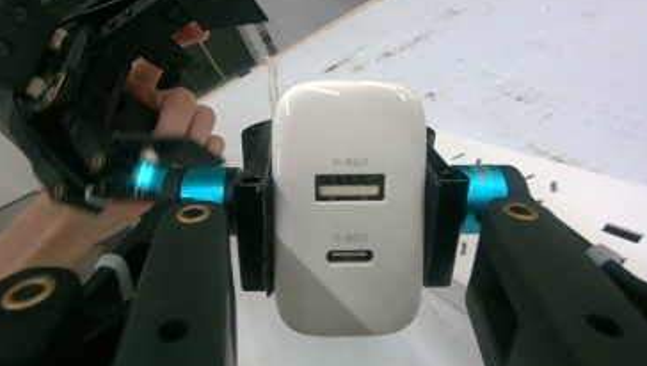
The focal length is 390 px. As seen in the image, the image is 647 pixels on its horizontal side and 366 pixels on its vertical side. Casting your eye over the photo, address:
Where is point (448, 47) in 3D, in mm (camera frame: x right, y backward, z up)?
(130, -405, 142)

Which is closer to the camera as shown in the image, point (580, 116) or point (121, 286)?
point (121, 286)

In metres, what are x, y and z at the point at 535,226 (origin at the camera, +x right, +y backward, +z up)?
(0.039, -0.073, -0.008)

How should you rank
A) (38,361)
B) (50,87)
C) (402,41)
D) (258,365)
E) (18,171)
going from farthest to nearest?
1. (18,171)
2. (402,41)
3. (258,365)
4. (50,87)
5. (38,361)

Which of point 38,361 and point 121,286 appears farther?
point 121,286

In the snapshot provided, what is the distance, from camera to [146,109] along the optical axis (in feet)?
0.693

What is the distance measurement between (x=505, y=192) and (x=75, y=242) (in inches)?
11.02

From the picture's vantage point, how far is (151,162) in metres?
0.141

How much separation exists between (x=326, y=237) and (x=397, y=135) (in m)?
0.028

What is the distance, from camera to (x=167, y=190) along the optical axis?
88 millimetres

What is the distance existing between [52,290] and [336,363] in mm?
175

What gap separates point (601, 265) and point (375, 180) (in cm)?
4.4

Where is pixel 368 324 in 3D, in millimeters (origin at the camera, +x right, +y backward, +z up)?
(11, -93, -34)

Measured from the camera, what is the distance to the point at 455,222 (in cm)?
8.9

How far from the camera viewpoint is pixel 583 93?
0.279 m

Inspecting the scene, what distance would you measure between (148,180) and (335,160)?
85mm

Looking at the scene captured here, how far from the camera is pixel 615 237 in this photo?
166mm

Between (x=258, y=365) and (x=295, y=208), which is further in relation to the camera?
(x=258, y=365)

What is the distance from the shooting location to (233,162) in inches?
15.91

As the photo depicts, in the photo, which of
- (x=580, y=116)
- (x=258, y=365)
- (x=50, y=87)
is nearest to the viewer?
(x=50, y=87)

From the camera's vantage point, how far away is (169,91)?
22.0cm

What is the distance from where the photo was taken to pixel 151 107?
216 mm
